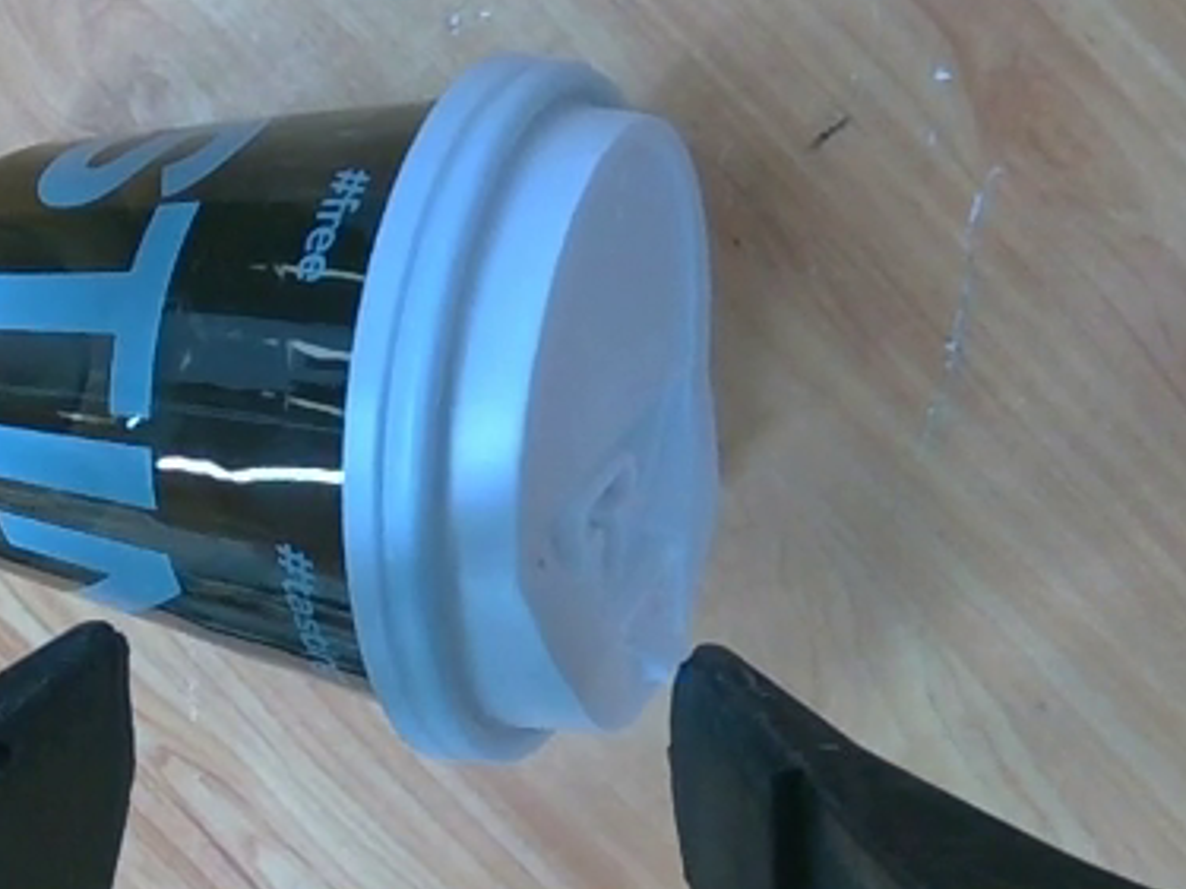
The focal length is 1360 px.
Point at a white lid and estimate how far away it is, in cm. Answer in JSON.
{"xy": [536, 409], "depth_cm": 13.9}
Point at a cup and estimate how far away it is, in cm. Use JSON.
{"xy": [292, 349], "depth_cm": 14.5}
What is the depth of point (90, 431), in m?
0.162
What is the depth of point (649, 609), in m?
0.175
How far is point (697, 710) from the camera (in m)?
0.127
